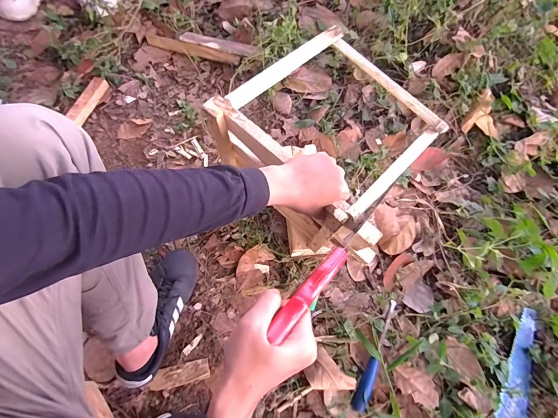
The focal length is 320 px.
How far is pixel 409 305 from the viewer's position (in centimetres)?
71.7

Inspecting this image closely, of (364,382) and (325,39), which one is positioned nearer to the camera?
(325,39)

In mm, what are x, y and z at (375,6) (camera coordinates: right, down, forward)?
(292, -614, 978)

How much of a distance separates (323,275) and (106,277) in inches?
12.28

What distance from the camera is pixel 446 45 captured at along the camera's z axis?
886mm

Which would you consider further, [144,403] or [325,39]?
[144,403]

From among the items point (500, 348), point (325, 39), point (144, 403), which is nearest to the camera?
point (325, 39)

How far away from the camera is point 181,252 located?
70.1 centimetres

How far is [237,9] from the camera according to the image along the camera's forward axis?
0.914 metres

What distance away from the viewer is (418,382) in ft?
2.119

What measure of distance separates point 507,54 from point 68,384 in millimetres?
1252

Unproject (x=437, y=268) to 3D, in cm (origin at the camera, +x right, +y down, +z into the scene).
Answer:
(36.5, 13.8, 74.6)

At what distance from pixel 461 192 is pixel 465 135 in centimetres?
16.4

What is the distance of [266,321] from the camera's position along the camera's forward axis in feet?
0.967

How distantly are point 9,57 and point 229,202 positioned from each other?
944 mm

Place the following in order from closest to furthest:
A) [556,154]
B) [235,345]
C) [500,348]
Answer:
[235,345] → [500,348] → [556,154]

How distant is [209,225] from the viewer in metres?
0.376

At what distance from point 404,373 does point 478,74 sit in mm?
753

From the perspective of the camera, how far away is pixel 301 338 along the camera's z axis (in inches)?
11.83

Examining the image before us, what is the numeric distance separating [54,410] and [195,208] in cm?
31.1

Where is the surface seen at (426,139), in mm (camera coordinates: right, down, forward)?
(232, -110, 511)

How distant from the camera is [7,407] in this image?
367 millimetres

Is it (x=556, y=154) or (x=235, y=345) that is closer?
(x=235, y=345)
